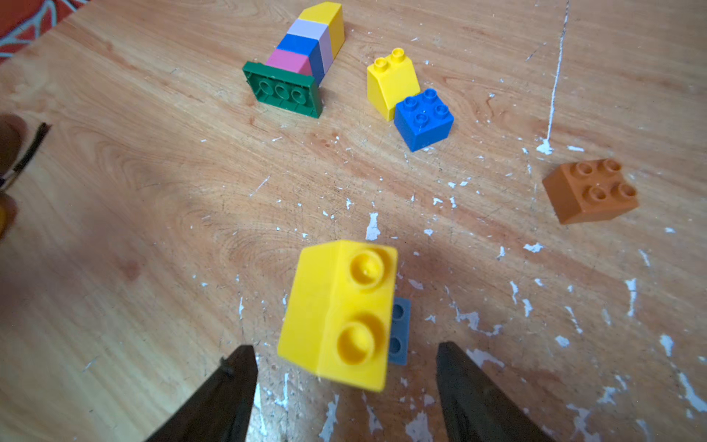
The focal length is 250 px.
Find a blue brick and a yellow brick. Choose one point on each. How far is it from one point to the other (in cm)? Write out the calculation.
Blue brick: at (423, 115), depth ≈ 17.8 cm
Yellow brick: at (335, 336), depth ≈ 5.8 cm
Offset across the image ≈ 11.0 cm
Depth offset = 17.8 − 5.8 = 12.0 cm
Distance = √(offset across the image² + depth offset²) = √(11.0² + 12.0²) = 16.3 cm
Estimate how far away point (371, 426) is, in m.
0.13
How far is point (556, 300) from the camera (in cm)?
14.5
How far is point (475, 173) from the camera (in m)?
0.18
